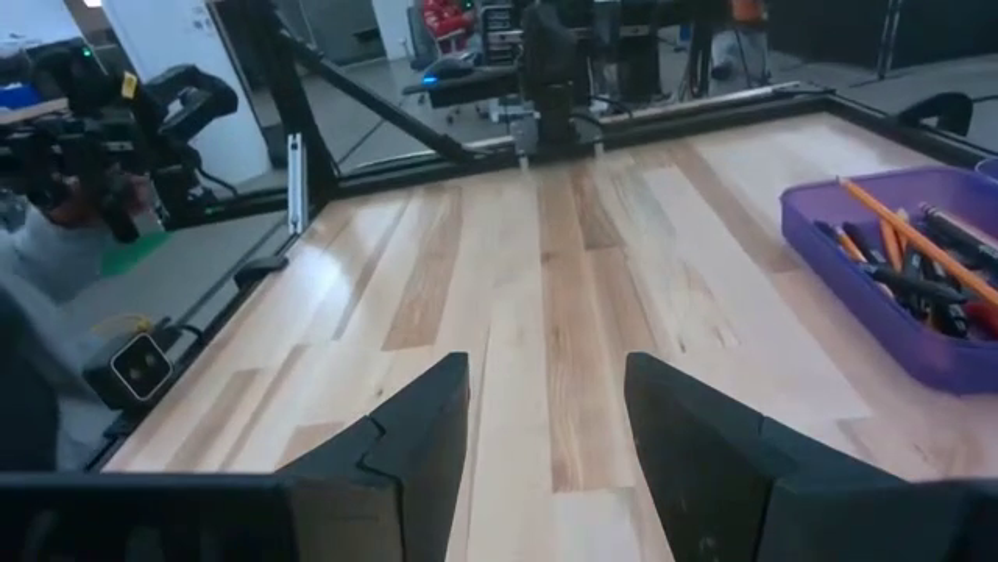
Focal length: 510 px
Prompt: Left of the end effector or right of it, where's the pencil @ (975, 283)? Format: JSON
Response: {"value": "right"}

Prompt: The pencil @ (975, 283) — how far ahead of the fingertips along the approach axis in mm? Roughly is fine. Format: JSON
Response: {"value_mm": 188}

